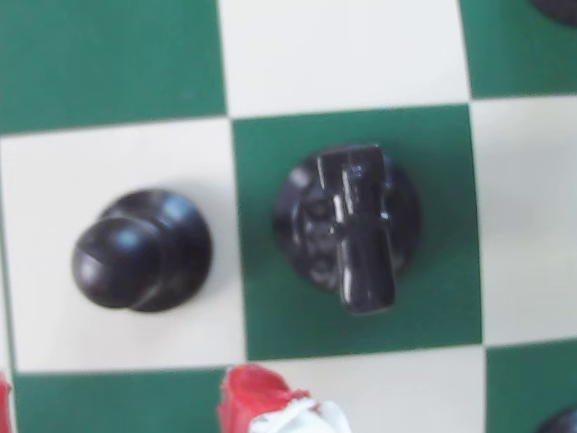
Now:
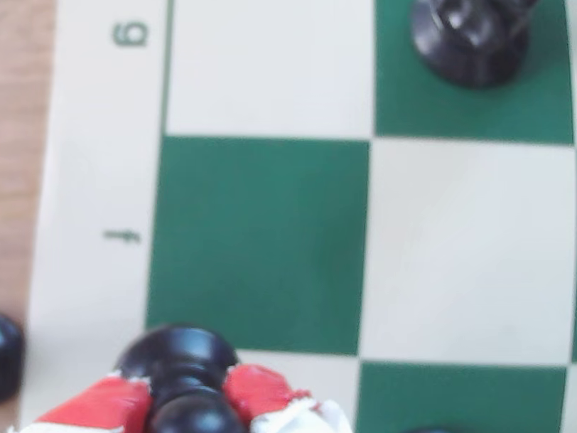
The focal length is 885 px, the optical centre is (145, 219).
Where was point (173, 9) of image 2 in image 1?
[4, 225]
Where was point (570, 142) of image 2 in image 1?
[478, 340]
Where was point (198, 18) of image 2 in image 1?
[34, 234]
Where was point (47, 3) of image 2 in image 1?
out of view
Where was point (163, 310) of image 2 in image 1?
out of view
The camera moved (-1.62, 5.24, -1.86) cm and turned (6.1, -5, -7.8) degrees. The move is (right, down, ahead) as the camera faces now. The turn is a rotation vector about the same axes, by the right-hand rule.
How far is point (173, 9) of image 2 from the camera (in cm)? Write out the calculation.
Match in image 1: (4, 225)
Lens distortion: too large to triangulate
Depth ≈ 15.9 cm
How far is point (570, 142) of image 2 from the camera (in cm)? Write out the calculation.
Match in image 1: (478, 340)
Lens distortion: too large to triangulate
Depth ≈ 13.6 cm
